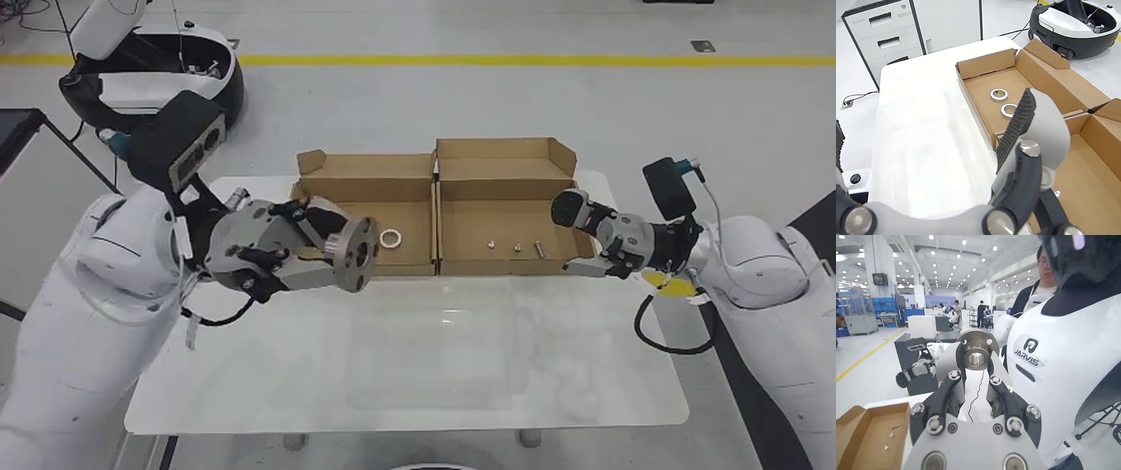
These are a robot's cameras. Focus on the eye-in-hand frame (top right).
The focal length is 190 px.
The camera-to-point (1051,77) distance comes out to fifty-seven centimetres.
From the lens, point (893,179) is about forty-three centimetres away.
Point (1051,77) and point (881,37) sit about eighty-six centimetres from each other.
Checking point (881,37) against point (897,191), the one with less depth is point (897,191).
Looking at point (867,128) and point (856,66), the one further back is point (856,66).
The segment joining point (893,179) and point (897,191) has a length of three centimetres.
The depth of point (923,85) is sixty-seven centimetres.
